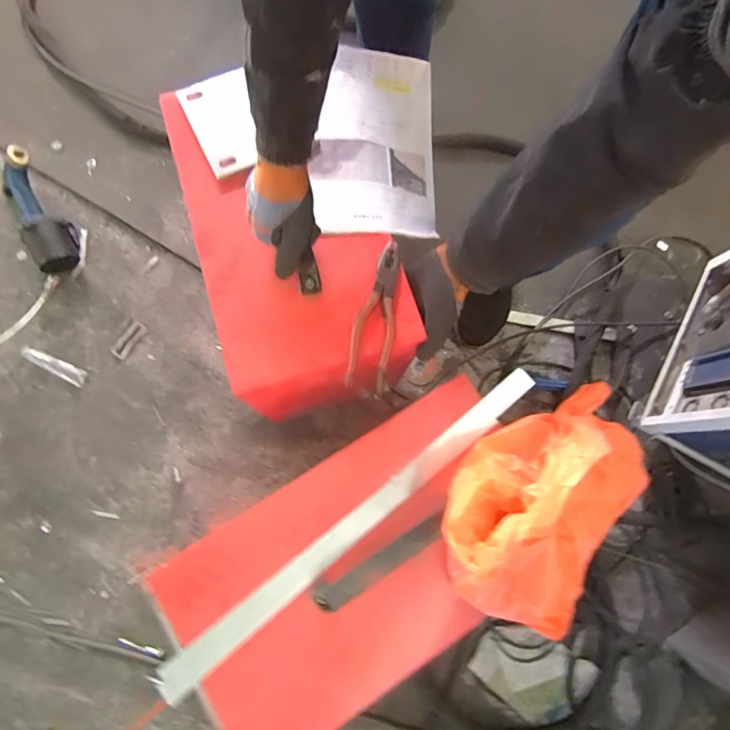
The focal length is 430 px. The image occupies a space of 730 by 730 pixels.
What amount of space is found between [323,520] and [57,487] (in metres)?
0.64

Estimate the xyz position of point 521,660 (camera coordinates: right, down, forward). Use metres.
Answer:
(0.288, 0.544, 0.796)

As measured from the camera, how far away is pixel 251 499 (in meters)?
0.85

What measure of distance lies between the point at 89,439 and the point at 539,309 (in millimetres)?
968

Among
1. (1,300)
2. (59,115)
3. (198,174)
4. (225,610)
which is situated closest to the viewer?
(225,610)

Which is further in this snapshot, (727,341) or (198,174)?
(727,341)

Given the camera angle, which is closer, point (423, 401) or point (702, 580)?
point (423, 401)

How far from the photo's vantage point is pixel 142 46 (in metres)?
1.04

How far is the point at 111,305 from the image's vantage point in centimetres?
92.4

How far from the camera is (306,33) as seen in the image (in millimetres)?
360

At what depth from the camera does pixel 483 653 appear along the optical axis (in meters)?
0.80

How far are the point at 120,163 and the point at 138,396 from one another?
551 mm

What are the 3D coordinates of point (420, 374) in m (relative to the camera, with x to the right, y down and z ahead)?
(0.117, 0.020, 0.908)

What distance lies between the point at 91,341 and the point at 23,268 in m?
0.24

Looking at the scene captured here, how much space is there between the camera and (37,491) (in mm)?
836

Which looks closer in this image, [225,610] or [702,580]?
[225,610]

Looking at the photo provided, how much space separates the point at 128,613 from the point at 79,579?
0.11 meters

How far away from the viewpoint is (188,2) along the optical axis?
106.2cm

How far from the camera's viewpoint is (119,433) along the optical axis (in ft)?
2.85

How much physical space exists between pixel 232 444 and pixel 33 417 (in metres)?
0.41

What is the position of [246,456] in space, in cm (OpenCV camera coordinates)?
(-23.3, 18.1, 85.3)

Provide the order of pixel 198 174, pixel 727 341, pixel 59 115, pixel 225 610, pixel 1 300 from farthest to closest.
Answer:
pixel 59 115
pixel 1 300
pixel 727 341
pixel 198 174
pixel 225 610

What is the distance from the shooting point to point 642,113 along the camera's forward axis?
0.35 metres
